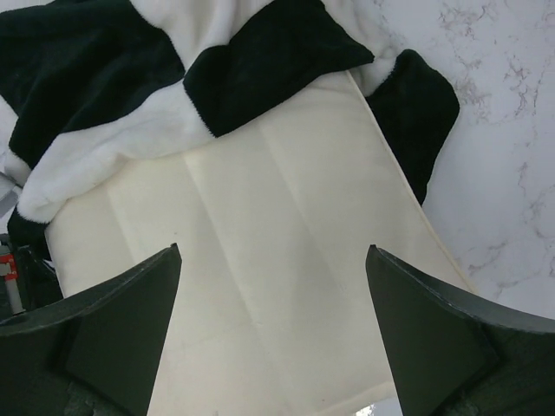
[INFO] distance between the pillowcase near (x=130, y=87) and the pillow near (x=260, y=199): 13.6 cm
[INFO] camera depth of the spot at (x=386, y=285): 12.5 cm
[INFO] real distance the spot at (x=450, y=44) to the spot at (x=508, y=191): 14.6 cm
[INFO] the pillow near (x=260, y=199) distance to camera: 24.7 cm
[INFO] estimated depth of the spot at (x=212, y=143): 25.4 cm
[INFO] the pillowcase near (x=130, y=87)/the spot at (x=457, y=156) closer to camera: the pillowcase near (x=130, y=87)
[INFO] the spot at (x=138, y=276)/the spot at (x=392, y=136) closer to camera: the spot at (x=138, y=276)
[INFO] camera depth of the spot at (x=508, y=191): 29.7 cm
